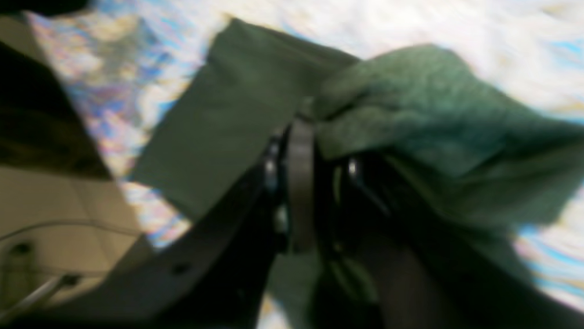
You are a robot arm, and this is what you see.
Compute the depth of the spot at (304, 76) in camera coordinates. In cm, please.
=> Close to 27 cm.
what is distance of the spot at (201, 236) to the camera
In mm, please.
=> It's about 69 mm away.
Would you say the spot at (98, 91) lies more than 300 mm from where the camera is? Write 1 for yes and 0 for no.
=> 1
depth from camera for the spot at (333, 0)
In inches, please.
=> Roughly 10 in from the viewpoint.
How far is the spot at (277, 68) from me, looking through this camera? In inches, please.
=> About 11 in.
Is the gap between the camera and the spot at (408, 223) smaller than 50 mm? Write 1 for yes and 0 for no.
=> 0
